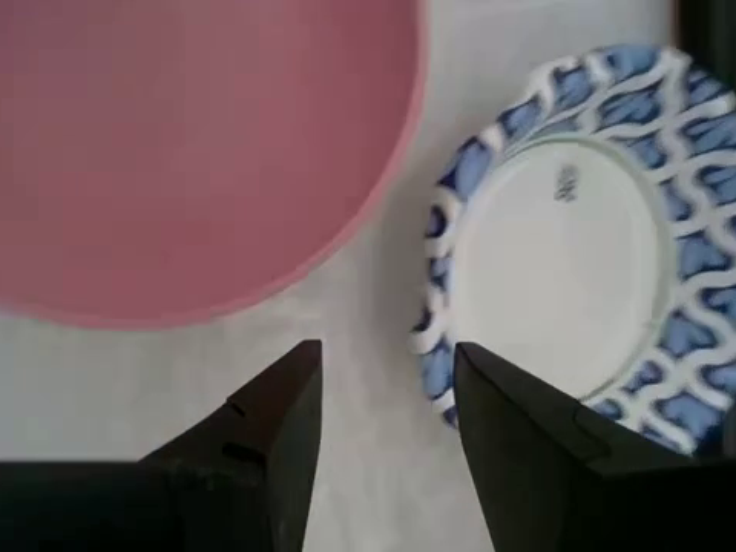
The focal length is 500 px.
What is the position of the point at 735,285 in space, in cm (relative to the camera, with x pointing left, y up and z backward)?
(-18.0, -0.5, -25.3)

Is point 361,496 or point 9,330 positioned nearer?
point 9,330

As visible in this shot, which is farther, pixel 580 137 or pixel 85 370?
pixel 580 137

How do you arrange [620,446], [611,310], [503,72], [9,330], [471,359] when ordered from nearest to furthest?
[620,446] → [471,359] → [9,330] → [503,72] → [611,310]

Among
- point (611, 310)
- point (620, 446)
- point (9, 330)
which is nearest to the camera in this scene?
point (620, 446)

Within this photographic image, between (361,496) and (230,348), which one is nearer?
(230,348)

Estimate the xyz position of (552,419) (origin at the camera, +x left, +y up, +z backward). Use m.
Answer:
(-0.026, -0.020, -0.071)

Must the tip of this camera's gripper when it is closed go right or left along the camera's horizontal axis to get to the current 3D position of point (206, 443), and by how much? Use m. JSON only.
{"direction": "left", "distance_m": 0.024}

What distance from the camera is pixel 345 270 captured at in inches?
8.68

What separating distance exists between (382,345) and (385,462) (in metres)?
0.059

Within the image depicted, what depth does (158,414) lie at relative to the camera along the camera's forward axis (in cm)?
20.2

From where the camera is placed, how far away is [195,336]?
203 millimetres

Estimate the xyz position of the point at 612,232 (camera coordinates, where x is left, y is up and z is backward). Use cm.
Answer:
(-12.7, 2.3, -26.7)

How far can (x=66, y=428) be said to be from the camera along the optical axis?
0.191m

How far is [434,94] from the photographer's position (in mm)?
222

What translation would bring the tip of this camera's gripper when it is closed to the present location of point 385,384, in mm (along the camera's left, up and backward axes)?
(-4, -32, -126)

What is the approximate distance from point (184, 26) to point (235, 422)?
0.537 ft

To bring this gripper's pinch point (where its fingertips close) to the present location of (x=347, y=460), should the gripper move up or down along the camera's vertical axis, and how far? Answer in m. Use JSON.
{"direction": "down", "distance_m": 0.069}

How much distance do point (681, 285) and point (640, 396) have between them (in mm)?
62

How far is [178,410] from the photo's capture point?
0.205m

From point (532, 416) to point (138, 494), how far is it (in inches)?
2.19

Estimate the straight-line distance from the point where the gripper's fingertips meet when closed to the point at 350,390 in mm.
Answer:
126

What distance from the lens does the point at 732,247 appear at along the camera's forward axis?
25.2cm

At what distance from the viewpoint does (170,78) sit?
0.177m

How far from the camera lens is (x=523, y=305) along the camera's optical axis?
255 mm

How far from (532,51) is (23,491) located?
0.256 meters

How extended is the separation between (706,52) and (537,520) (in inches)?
11.06
